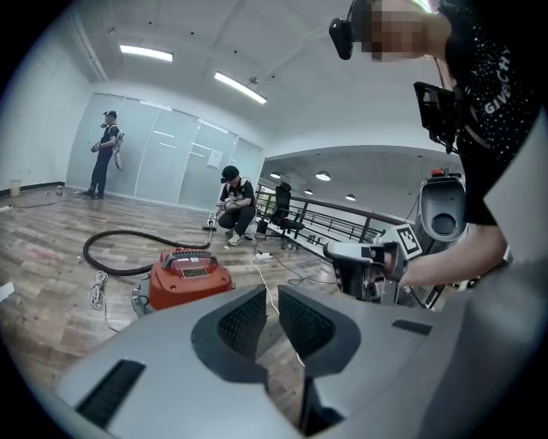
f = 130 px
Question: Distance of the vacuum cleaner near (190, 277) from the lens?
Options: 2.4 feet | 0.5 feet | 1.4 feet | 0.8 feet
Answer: 0.8 feet

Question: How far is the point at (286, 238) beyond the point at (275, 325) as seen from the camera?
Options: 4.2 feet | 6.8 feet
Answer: 6.8 feet

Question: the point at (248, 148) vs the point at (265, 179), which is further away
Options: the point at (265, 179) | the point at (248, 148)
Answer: the point at (265, 179)

